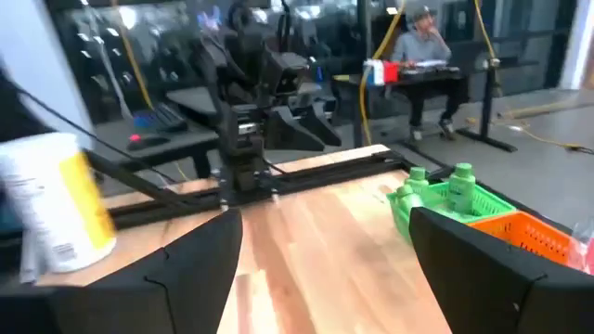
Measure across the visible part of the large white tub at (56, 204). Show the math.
Real size ≈ 22.5 cm
Opposite edges: (42, 134), (71, 271)
Size in pixels = √((71 − 42)² + (271 − 134)²) = 140 px
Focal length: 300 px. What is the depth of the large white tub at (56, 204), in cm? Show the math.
Depth = focal length × real size ÷ size in pixels = 300 × 22.5 ÷ 140 = 48.2 cm
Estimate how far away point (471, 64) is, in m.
2.629
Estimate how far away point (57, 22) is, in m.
2.694
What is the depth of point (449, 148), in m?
2.963
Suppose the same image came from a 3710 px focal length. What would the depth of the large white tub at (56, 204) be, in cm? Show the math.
Depth = focal length × real size ÷ size in pixels = 3710 × 22.5 ÷ 140 = 596.2 cm
